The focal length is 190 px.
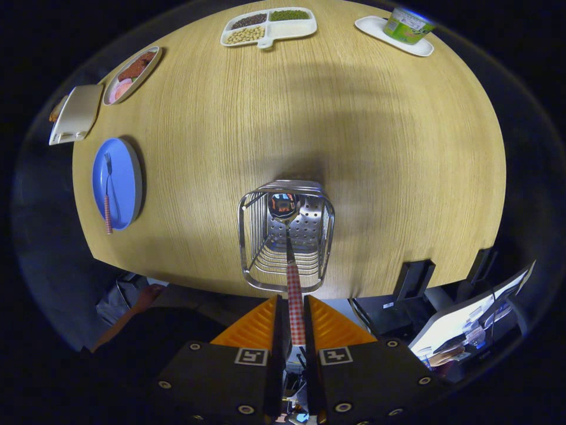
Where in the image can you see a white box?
[76, 113]

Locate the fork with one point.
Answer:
(106, 197)

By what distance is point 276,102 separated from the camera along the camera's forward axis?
0.21 m

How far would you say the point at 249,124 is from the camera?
0.736 feet

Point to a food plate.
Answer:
(132,74)

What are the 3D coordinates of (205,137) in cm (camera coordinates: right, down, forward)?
(-11.1, -12.3, 24.2)

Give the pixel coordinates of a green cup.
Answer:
(408,25)

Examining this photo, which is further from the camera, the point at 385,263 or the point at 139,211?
the point at 139,211

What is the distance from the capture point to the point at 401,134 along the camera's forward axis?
18.8 cm

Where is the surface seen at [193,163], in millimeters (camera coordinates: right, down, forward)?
(-133, -85, 258)

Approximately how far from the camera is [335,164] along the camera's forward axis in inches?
8.71

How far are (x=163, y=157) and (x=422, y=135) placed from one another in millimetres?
384

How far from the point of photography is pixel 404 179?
206 millimetres

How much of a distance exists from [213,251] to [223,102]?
0.27m

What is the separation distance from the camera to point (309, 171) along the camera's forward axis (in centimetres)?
23.0

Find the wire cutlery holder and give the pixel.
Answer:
[309,230]

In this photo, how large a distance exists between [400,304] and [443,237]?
618mm

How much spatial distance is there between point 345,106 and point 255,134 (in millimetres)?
120

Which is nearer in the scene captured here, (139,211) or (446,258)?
(446,258)

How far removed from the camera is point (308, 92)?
0.20 metres

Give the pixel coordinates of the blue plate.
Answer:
(125, 177)

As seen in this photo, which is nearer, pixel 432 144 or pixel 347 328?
pixel 347 328

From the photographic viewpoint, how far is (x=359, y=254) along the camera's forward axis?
0.836 ft
